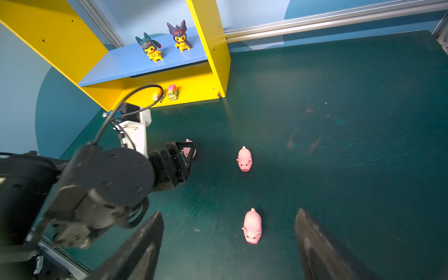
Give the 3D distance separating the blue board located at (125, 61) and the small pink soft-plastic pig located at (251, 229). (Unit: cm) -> 61.4cm
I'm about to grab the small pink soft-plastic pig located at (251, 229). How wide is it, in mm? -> 31mm
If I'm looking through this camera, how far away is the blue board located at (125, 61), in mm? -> 546mm
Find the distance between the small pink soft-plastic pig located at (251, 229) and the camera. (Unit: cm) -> 27.3cm
